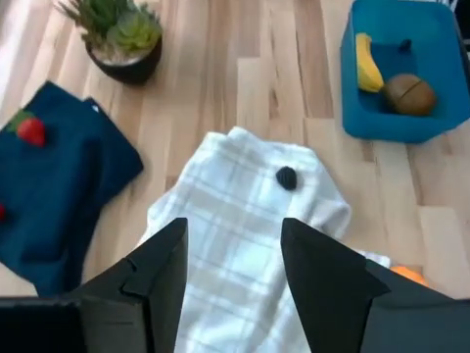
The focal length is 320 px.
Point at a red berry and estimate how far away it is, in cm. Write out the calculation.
Position in the image: (29, 131)
Edges: (30, 118), (30, 143)
Size in the image = 143 − 118 = 25 px
Physical size ≈ 3.2 cm
Distance from the camera = focal length × physical size / size in the image = 320 × 3.2 / 25 = 41.0 cm
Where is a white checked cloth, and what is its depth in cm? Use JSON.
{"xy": [227, 195], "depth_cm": 36.9}
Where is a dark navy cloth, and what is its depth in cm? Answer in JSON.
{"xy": [56, 181], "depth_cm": 37.4}
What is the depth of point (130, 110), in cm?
44.4
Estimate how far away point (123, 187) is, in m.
0.40
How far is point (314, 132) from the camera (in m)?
0.42
